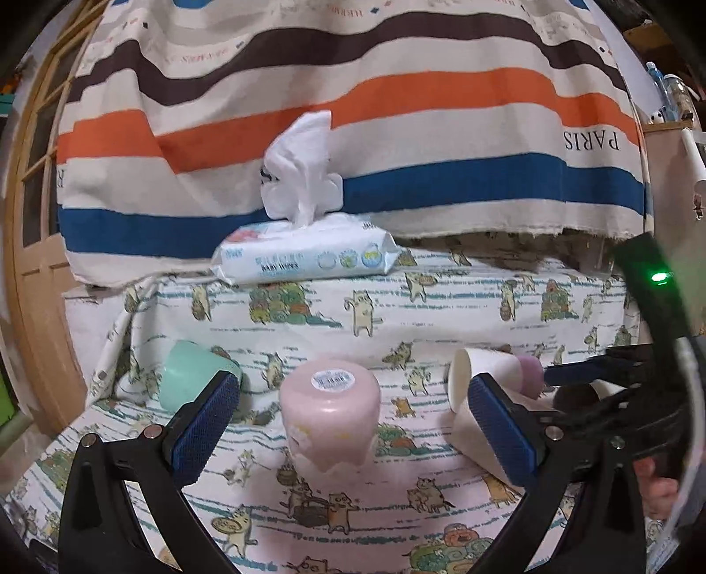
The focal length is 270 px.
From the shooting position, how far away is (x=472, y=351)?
0.275m

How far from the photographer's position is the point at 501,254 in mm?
426

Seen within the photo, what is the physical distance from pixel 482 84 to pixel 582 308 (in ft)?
1.276

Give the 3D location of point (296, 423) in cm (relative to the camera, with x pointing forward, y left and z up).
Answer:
(18.0, 4.0, -9.3)

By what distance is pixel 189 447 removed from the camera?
0.064 m

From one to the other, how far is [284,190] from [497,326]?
318 millimetres

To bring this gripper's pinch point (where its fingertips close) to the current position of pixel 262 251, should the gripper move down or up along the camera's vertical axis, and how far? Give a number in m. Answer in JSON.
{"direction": "up", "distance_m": 0.082}

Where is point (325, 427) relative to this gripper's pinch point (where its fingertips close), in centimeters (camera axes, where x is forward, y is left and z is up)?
(4.5, 1.8, -5.9)

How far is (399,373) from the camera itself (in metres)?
0.339

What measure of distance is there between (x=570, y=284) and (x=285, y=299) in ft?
1.389

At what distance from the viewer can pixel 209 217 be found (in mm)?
330

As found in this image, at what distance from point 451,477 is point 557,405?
14.7cm

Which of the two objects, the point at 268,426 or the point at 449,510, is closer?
the point at 449,510

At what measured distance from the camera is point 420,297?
12.14 inches

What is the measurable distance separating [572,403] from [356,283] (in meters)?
0.286

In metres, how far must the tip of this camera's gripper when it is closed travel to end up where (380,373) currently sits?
0.214

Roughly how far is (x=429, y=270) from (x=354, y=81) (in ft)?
0.955

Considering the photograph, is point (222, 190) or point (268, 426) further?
point (222, 190)

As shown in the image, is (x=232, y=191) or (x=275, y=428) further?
(x=232, y=191)

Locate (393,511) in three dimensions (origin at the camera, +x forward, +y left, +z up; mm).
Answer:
(163, -33, -171)

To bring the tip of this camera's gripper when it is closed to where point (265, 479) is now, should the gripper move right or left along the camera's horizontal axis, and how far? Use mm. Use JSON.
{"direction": "left", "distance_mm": 76}

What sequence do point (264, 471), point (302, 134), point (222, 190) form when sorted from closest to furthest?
point (264, 471) < point (302, 134) < point (222, 190)

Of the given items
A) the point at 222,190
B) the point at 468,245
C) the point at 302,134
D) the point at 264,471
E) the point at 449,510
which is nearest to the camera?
the point at 449,510

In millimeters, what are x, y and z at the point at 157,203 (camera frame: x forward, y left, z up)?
(270, 250, 118)

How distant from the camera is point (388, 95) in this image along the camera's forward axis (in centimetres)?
29.3

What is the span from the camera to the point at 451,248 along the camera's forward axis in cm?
44.1

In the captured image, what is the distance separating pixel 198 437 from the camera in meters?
0.071
